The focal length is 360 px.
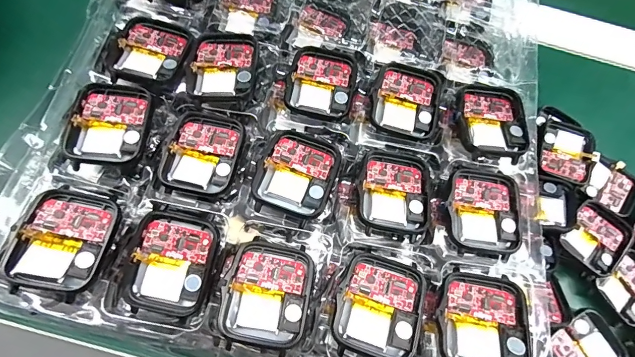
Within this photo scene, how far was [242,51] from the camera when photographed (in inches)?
7.94

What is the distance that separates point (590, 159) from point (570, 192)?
0.03 meters

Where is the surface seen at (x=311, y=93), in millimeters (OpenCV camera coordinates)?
(-4, -48, 203)

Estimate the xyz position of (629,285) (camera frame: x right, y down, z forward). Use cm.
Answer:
(20.0, 6.8, 22.9)

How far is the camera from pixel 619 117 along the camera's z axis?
0.28m

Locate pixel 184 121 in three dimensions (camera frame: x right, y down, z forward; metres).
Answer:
(-0.071, -0.030, 0.190)

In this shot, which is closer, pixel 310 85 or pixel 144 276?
pixel 144 276

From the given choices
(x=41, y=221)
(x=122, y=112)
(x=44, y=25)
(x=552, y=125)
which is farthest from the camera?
(x=44, y=25)

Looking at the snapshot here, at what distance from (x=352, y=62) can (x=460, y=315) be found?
0.479ft

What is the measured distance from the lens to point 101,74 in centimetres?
19.8

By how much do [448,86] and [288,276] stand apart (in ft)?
0.47

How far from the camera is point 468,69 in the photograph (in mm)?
228

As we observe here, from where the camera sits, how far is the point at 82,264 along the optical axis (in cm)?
15.6

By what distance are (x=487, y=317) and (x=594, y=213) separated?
0.429ft

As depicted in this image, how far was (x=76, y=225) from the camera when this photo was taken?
0.16 meters

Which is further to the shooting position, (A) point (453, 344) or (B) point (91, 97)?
(B) point (91, 97)

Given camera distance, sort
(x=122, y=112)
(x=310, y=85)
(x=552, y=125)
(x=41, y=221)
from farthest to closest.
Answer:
(x=552, y=125)
(x=310, y=85)
(x=122, y=112)
(x=41, y=221)

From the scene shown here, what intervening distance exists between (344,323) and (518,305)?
0.266 feet

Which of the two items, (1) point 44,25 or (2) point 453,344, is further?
(1) point 44,25

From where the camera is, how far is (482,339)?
16.0 cm

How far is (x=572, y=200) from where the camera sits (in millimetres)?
228

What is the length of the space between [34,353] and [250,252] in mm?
921

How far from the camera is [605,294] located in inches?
8.83
